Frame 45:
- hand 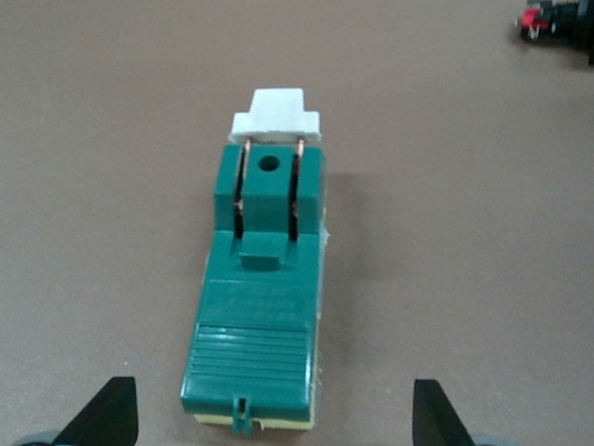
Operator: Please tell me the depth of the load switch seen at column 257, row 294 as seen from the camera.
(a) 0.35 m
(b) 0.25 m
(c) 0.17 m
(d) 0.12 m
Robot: (c)
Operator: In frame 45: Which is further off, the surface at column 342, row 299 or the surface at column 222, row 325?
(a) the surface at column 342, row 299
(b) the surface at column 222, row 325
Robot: (a)
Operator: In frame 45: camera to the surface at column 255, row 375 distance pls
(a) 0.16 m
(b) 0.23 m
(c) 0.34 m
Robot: (a)
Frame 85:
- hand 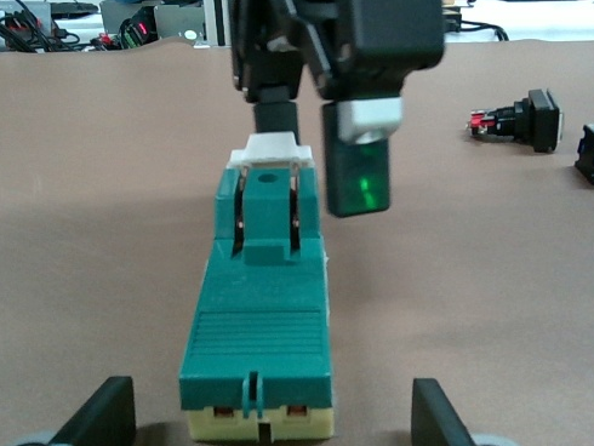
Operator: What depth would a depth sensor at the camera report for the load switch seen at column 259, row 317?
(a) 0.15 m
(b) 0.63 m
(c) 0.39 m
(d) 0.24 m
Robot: (a)
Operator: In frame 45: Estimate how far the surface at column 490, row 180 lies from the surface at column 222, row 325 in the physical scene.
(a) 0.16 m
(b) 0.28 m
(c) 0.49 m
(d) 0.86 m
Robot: (a)
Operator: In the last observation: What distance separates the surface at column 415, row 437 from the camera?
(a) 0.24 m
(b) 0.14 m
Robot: (b)
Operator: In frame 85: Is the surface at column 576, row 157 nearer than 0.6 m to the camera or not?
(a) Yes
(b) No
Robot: (a)
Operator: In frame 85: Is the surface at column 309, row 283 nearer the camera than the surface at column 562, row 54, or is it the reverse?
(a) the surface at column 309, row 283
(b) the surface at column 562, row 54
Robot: (a)
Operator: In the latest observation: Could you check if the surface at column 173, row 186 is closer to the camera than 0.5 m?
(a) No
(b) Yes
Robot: (b)
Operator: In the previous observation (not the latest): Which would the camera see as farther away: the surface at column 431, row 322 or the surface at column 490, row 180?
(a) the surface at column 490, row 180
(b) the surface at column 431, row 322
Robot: (a)
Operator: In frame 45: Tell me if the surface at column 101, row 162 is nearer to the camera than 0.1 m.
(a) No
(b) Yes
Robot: (a)
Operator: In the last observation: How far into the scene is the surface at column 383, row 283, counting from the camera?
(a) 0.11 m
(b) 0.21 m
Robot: (b)
